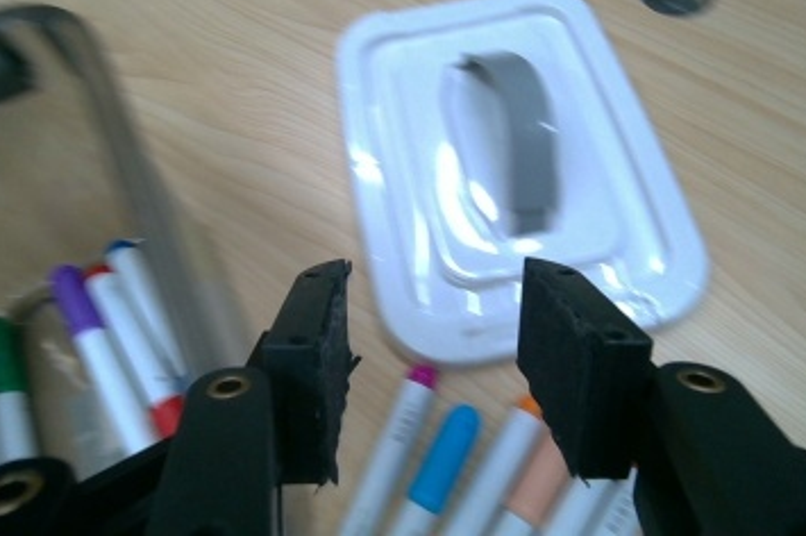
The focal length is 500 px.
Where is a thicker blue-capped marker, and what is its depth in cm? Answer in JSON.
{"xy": [450, 450], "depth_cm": 21.6}
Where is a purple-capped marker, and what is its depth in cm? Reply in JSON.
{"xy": [82, 319], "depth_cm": 24.7}
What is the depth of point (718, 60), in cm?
30.6
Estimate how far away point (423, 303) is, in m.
0.250
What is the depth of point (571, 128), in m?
0.285
